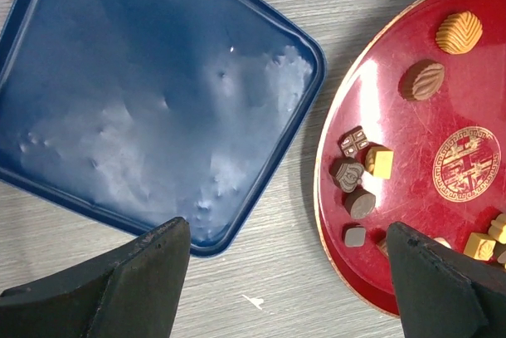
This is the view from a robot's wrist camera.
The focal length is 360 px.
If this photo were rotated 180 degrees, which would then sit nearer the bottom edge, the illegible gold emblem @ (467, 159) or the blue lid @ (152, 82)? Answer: The blue lid
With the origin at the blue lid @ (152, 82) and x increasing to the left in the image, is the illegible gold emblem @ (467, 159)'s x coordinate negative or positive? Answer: Negative
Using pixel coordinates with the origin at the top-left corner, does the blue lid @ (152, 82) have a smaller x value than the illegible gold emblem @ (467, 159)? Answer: Yes
